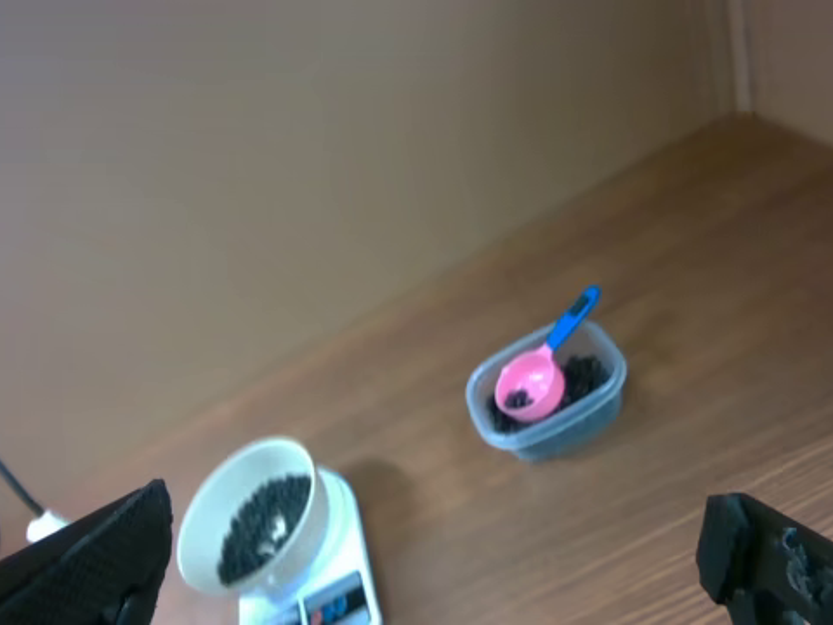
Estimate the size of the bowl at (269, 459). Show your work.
Physical size ≈ 16.2 cm
Edge pixels: (252, 443), (252, 589)
Size in the image = 589 − 443 = 146 px
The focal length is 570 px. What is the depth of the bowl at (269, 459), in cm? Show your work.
Depth = focal length × physical size ÷ size in the image = 570 × 16.2 ÷ 146 = 63.2 cm
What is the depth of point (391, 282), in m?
0.883
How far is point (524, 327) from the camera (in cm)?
73.9
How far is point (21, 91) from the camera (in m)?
0.614
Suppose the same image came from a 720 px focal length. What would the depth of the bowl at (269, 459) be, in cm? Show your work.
Depth = focal length × physical size ÷ size in the image = 720 × 16.2 ÷ 146 = 79.9 cm
